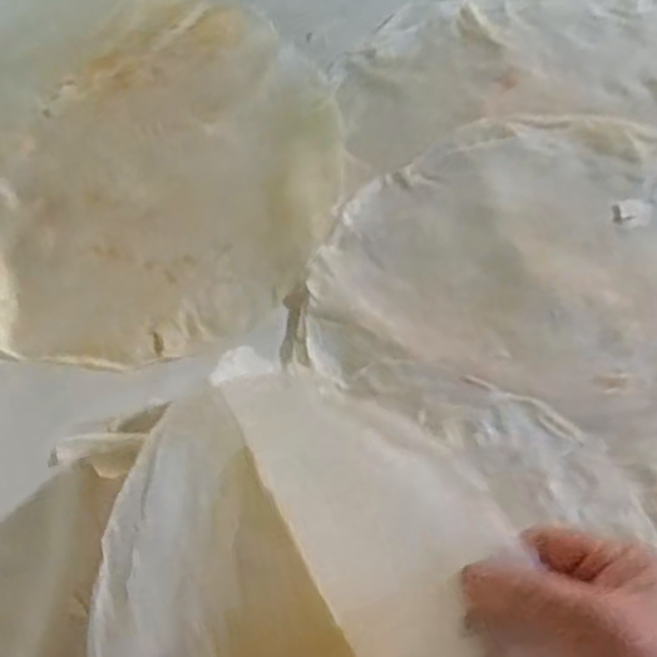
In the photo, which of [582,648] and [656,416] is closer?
[582,648]

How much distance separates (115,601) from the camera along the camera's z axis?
38.9cm

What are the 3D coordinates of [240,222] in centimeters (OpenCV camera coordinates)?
(-6.6, -7.2, 59.7)

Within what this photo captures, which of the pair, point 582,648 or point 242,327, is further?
point 242,327

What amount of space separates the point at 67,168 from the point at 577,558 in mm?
441

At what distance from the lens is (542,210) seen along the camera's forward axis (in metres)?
0.63

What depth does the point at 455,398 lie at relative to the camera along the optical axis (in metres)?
0.55

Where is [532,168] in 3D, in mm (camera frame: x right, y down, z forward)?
(137, -107, 639)

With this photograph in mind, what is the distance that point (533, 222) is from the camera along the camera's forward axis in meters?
0.62

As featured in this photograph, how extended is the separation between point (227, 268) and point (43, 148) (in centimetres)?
16.9

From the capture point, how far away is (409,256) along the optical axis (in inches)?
23.39

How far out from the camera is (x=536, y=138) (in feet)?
2.13

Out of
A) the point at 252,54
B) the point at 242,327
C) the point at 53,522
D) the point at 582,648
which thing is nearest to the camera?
the point at 582,648

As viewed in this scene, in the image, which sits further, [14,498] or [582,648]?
[14,498]

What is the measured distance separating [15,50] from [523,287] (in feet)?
1.38

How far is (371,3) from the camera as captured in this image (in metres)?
0.72

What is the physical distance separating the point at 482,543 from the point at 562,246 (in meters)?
0.30

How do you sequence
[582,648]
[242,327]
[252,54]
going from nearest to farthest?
[582,648] < [242,327] < [252,54]

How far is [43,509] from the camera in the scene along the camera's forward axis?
482mm

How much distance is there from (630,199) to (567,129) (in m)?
0.07

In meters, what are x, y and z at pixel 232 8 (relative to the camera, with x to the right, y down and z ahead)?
(-0.081, -0.247, 0.688)

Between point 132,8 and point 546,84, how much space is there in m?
0.32

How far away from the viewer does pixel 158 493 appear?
16.03 inches
